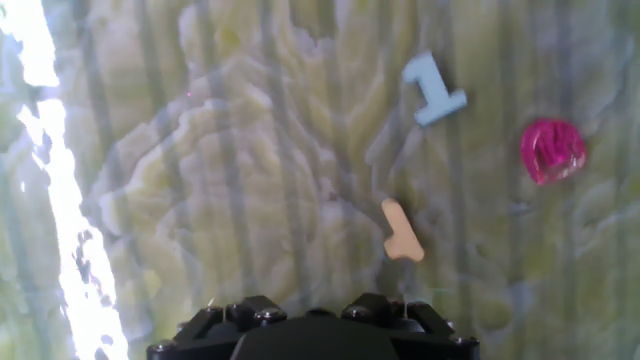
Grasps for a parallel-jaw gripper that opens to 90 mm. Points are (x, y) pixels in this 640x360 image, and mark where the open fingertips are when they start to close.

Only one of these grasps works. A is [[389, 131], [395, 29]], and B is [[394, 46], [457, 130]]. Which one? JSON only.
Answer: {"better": "B", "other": "slips"}

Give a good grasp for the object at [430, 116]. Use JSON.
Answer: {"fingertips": [[423, 138], [430, 37]]}

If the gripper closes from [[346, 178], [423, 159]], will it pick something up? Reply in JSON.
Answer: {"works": false, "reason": "misses"}

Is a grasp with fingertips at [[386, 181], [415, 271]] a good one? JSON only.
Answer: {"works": true}

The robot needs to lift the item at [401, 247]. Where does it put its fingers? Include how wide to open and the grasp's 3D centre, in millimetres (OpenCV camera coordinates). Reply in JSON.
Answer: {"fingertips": [[366, 244], [422, 216]], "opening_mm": 45, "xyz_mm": [52, 40, 329]}

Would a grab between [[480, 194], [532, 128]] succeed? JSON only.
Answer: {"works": false, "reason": "finger_hits_object"}

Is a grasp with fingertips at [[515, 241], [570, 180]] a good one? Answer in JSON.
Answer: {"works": false, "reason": "misses"}

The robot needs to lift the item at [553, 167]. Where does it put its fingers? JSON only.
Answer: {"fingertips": [[528, 195], [561, 105]]}

